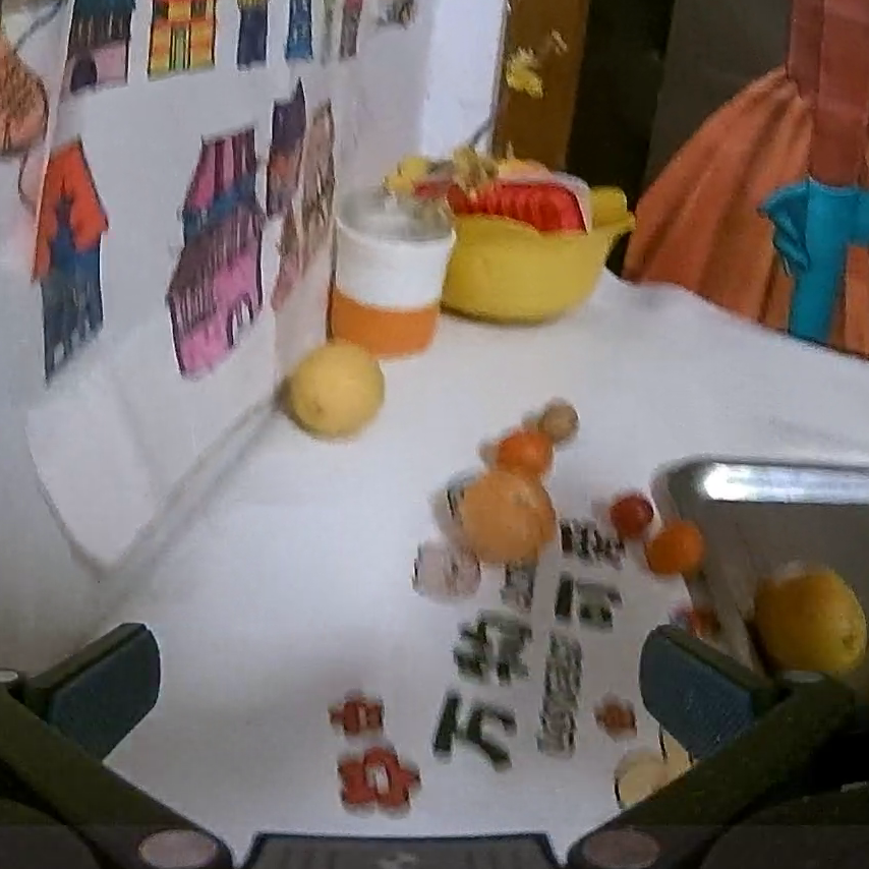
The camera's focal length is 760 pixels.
1. Does reaching the yellow lemon with the camera take a longer move than reaching the yellow-green apple?
yes
2. Is the yellow-green apple more or less of a hazard to an arm working on the left side of the view than to one on the right?
less
3. In a 1x2 grid whose cells are indexed by decreasing x, which cell contains the yellow-green apple, column 1 or column 0?
column 0
4. If you average the pixel positions of the yellow lemon and the brown nut-like fruit at (559, 418), is the result to the left or right of the yellow lemon?
right
5. Does nudging the yellow lemon on its right side, as the camera sees it, move it farther or closer, relative to the brown nut-like fruit at (559, 418)?
farther
